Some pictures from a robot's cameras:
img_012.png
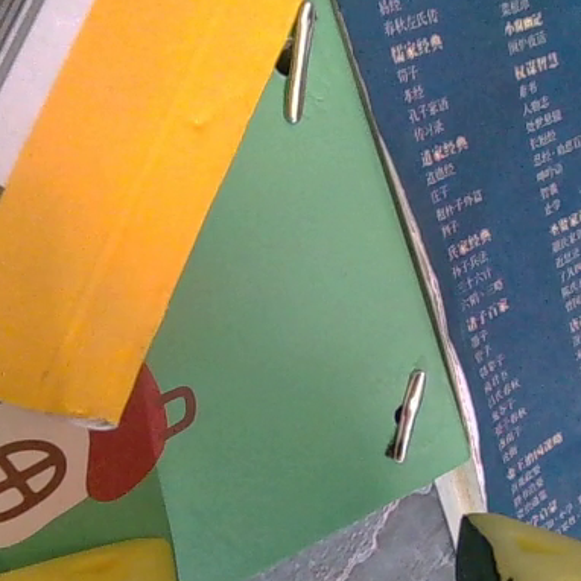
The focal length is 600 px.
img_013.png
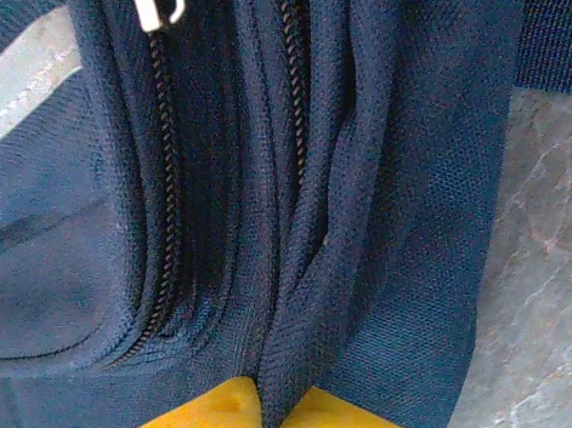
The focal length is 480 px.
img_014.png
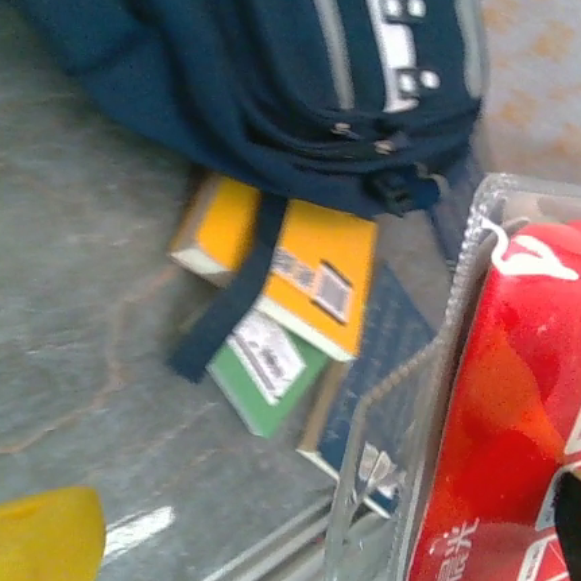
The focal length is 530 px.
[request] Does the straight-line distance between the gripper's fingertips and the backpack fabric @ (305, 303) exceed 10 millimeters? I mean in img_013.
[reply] Yes.
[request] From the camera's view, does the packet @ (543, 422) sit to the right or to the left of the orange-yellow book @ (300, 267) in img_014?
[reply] right
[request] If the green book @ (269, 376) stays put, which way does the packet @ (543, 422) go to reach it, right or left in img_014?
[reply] left
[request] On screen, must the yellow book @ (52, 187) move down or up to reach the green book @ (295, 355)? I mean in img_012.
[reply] down
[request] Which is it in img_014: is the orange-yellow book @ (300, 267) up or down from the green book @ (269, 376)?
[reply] up
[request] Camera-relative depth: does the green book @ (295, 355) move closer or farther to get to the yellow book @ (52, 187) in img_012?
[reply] closer
